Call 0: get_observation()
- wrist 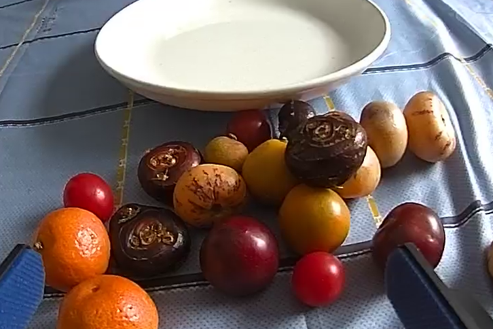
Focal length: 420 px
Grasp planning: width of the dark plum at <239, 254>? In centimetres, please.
3.9 centimetres

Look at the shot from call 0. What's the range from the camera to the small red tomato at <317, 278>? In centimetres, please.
18.4 centimetres

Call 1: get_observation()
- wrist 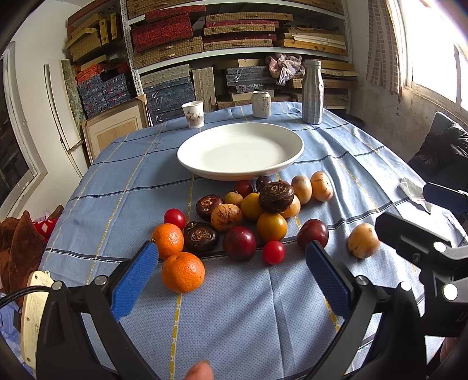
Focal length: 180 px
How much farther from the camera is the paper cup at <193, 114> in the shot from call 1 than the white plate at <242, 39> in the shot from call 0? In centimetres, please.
14.1 centimetres

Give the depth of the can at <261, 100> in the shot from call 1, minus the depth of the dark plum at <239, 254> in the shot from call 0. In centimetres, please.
33.8 centimetres

